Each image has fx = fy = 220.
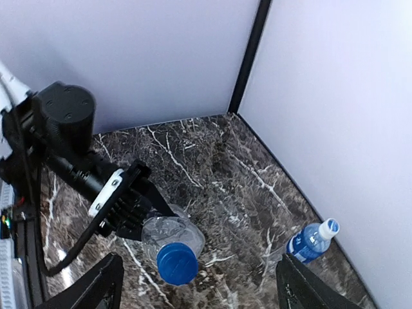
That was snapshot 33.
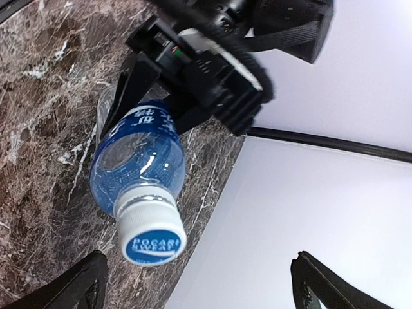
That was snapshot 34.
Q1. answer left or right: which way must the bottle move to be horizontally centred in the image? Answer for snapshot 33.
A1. left

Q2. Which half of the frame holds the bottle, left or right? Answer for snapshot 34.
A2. left

